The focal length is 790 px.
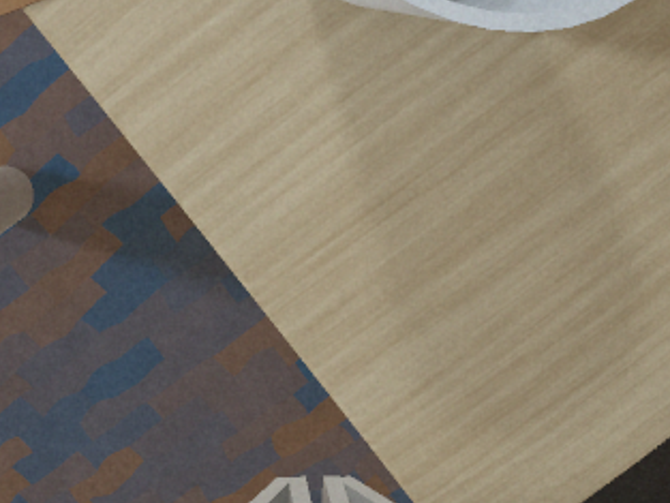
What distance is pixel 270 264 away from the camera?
248 mm

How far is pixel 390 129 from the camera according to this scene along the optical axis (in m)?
0.244

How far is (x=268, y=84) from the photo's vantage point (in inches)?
9.28

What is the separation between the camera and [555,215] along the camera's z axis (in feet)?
0.842
